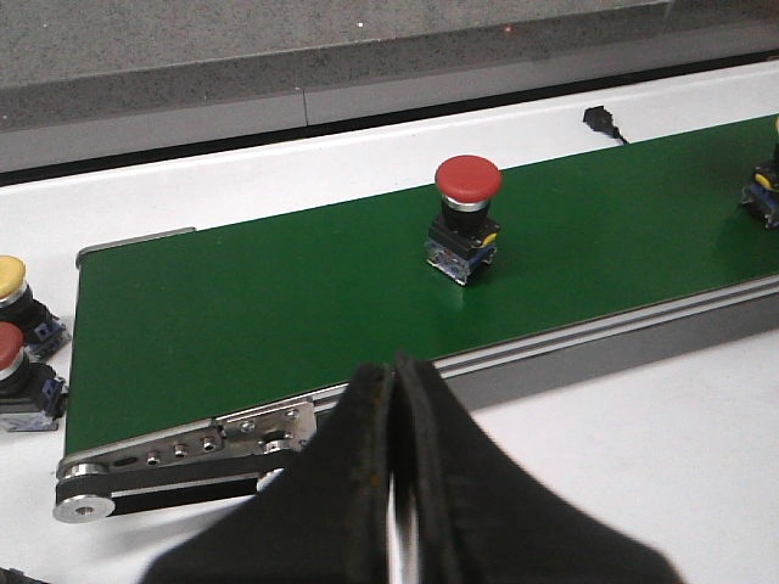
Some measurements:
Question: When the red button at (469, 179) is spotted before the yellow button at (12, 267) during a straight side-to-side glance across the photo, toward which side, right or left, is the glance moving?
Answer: left

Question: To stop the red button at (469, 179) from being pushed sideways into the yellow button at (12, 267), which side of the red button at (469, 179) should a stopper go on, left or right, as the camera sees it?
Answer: left

